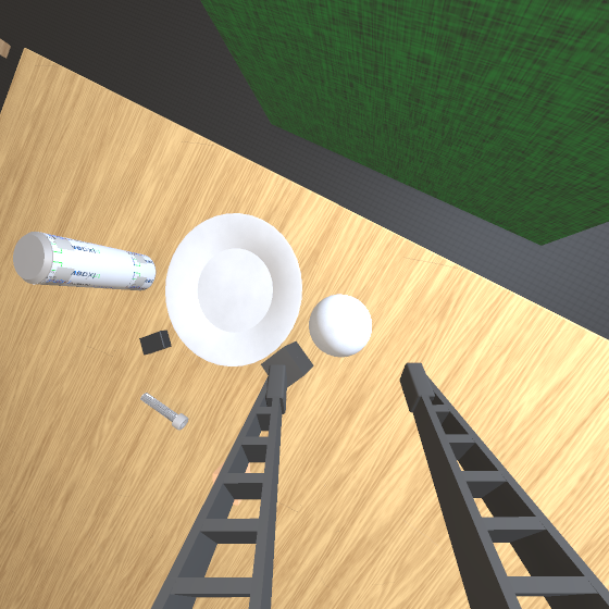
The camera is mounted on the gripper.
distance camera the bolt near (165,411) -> That's 36.2 cm.
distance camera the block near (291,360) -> That's 28.2 cm.
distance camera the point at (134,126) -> That's 39.5 cm.
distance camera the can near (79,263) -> That's 28.2 cm.
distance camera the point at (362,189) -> That's 100.1 cm.
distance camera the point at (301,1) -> That's 50.9 cm.
